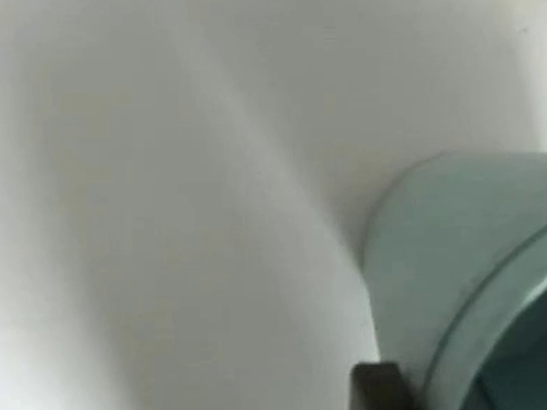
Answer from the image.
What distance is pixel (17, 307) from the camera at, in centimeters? 27.6 cm, roughly.
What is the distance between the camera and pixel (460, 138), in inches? Looks like 11.1 in.
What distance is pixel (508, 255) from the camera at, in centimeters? It's about 15.4 cm away.
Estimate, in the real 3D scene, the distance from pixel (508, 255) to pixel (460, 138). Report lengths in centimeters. 13.1 cm
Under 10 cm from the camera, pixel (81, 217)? no
